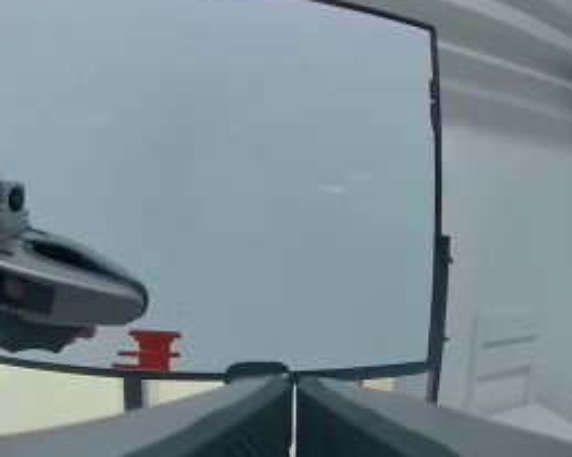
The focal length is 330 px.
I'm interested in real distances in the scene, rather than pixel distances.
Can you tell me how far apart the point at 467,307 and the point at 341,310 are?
757 mm

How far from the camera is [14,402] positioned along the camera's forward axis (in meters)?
0.77

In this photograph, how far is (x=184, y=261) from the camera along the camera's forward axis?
2.200ft

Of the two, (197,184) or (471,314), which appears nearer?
(197,184)

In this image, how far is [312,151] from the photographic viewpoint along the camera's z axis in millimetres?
728

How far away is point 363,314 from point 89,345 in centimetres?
60.3

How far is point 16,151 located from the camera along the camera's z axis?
0.60 m

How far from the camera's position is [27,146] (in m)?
0.61

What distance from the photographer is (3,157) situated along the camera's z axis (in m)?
0.59

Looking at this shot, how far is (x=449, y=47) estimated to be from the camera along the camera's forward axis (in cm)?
121.0

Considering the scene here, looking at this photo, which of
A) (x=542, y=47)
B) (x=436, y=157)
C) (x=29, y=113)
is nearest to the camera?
(x=29, y=113)

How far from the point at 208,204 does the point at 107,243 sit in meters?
0.23

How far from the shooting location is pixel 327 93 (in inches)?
29.08

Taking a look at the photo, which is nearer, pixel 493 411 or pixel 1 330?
pixel 1 330

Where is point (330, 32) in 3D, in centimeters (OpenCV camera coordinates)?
(10.5, -48.3, 74.3)

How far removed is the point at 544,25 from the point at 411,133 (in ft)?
3.69

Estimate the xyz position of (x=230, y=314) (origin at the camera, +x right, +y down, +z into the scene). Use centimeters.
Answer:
(-11.6, 18.1, 68.6)

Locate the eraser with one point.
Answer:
[252, 374]
